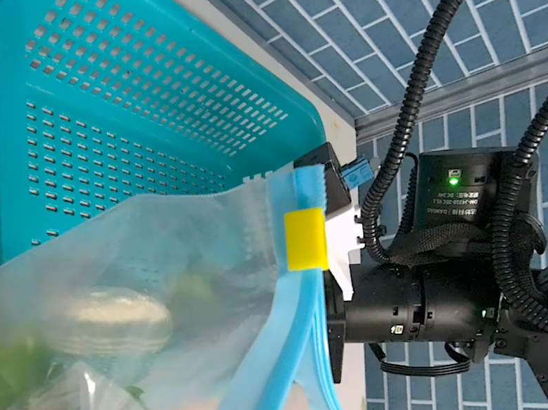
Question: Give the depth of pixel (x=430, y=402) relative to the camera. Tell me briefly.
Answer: That's 79.0 centimetres.

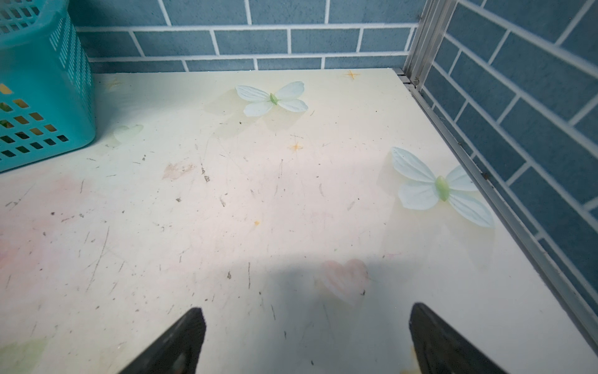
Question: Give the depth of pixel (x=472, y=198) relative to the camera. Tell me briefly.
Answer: That's 21.1 centimetres.

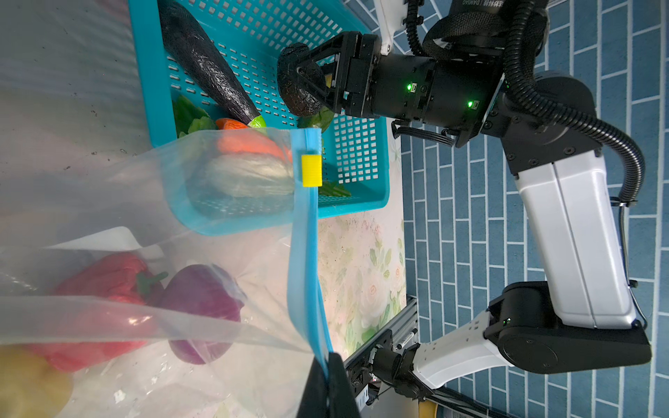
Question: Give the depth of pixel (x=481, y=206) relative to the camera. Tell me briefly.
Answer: That's 67.4 centimetres.

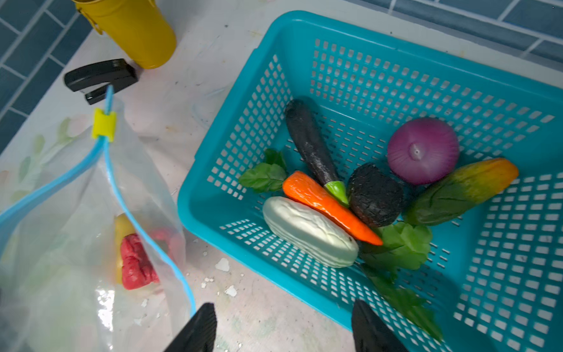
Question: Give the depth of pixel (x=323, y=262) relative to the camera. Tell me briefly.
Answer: That's 25.4 centimetres.

